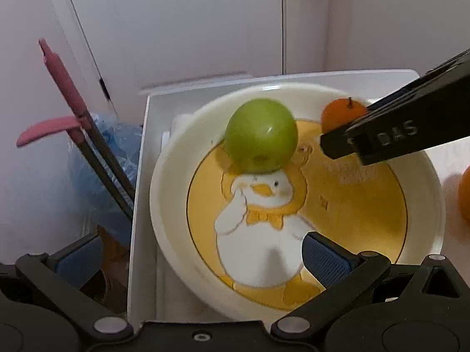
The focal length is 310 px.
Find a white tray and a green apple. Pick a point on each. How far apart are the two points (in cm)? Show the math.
White tray: pixel (144, 193), depth ~ 20.3 cm
Green apple: pixel (261, 141), depth ~ 20.1 cm
Difference in the image plane ~ 8.4 cm
Depth difference = 20.3 - 20.1 = 0.2 cm
Total distance = sqrt(difference in the image plane**2 + depth difference**2) = sqrt(8.4**2 + 0.2**2) = 8.4 cm
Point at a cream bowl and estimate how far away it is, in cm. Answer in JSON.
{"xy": [164, 168], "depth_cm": 21.3}
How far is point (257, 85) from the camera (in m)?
0.258
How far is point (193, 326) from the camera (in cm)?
6.2
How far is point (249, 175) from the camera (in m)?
0.236
